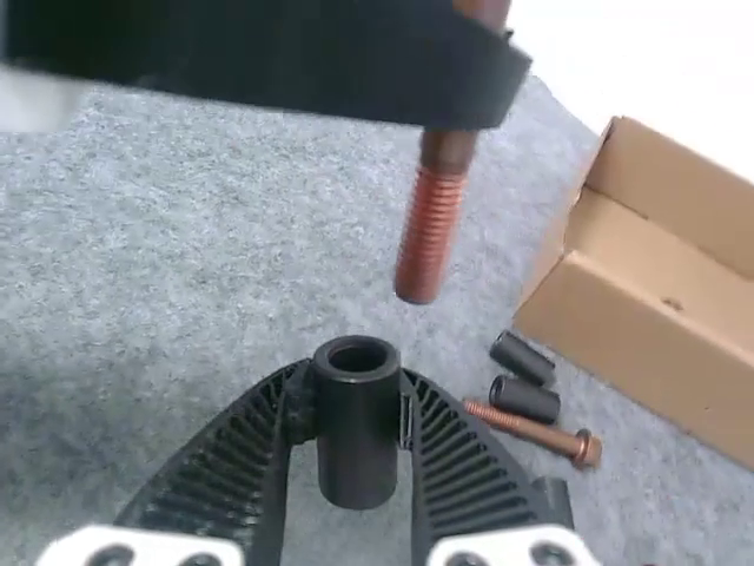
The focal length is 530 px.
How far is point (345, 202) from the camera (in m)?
0.354
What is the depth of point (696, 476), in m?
0.305
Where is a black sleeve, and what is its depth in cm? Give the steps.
Pixel: (356, 426)
Opposite edges: (353, 336), (367, 508)
Span in the image = sqrt((367 - 353)^2 + (508 - 336)^2) = 173 px
Real span ≈ 4.2 cm
Depth = focal length * real span / span in the image = 530 * 4.2 / 173 = 12.9 cm
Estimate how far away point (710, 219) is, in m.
0.422
